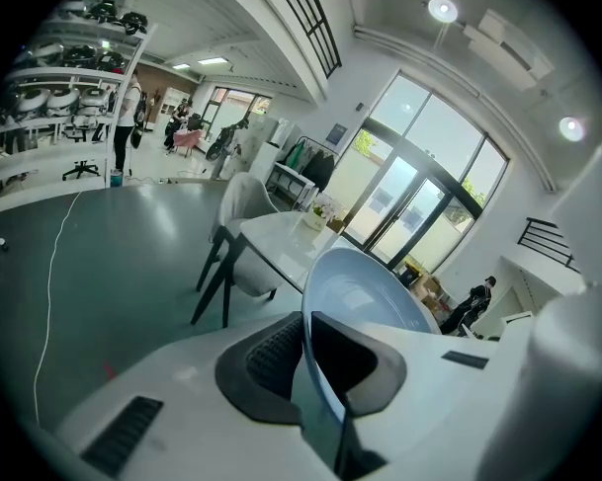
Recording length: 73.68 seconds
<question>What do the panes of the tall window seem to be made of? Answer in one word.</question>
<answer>Glass</answer>
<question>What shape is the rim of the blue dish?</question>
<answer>The rim of the blue dish is round, though it looks oval from this angle.</answer>
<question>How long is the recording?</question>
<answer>The recording is 73.68 seconds long.</answer>
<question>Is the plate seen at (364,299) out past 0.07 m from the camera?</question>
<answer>Yes</answer>
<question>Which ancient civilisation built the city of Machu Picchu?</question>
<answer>The Inca</answer>
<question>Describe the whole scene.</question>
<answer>A black-tipped gripper is holding a light blue dish in a bright, high-ceilinged room. Behind it are a white table with flowers on it, a pale chair and a tall window with a dark frame. There are shelves on the left, and a few people in the background.</answer>
